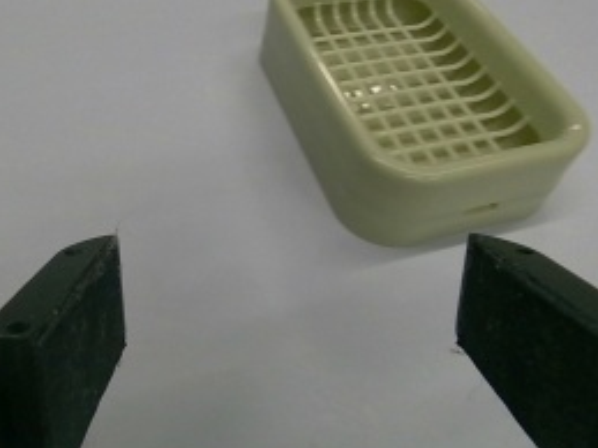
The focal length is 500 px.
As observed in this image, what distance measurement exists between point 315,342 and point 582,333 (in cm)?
8.6

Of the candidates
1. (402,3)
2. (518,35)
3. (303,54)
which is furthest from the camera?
(518,35)

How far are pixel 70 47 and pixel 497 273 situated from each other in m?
0.203

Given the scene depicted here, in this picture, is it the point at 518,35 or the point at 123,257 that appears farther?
the point at 518,35

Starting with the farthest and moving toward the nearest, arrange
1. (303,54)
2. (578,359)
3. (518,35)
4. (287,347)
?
(518,35)
(303,54)
(287,347)
(578,359)

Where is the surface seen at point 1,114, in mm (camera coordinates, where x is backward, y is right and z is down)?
(-185, -117, -43)

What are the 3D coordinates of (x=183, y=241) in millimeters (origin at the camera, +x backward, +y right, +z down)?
(-164, -39, 6)

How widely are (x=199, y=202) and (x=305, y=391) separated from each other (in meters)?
0.074

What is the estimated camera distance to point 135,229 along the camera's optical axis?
0.163m

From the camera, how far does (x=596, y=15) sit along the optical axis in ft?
0.964

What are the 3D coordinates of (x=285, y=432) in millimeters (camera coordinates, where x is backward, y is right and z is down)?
(-133, -4, 56)

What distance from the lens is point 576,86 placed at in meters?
0.251

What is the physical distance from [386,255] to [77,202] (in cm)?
10.8

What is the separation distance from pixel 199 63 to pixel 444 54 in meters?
0.105

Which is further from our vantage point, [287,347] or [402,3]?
[402,3]

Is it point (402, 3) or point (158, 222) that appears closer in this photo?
point (158, 222)

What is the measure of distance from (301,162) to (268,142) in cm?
1.6

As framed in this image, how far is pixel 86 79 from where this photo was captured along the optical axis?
204mm

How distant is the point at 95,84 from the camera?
0.203 m

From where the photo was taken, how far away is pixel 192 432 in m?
0.129

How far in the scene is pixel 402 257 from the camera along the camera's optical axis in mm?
175

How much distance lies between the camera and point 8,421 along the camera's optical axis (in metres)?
0.062

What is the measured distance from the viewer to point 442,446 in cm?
13.9
